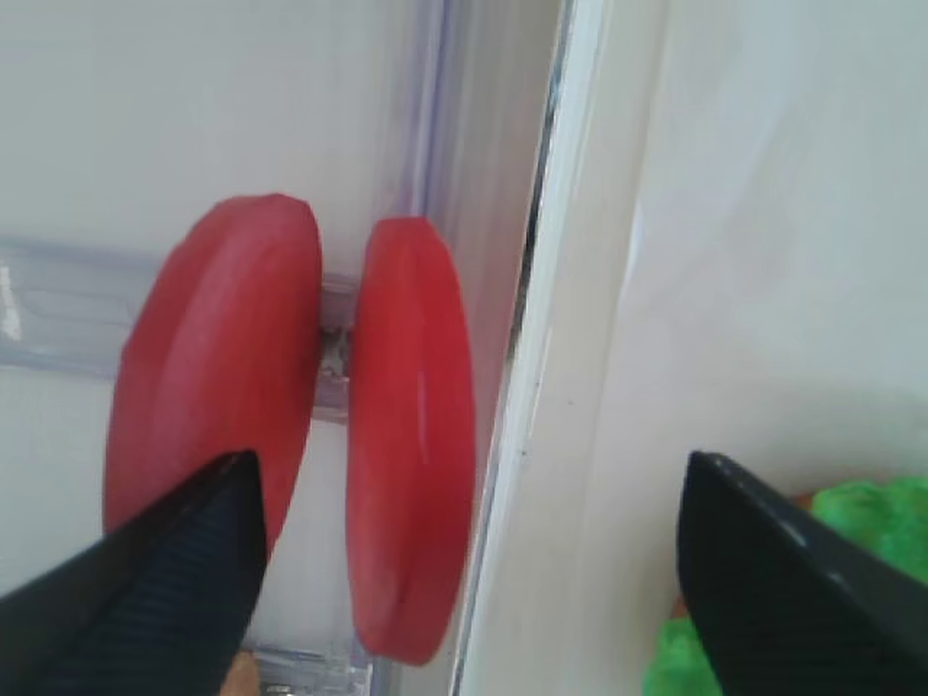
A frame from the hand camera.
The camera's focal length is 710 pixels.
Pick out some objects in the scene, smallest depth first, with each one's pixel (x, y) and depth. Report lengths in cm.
1. red plastic banana: [412, 470]; 10.2 cm
2. red plastic banana: [222, 354]; 10.5 cm
3. green toy: [891, 521]; 16.9 cm
4. clear plastic bin: [122, 123]; 17.0 cm

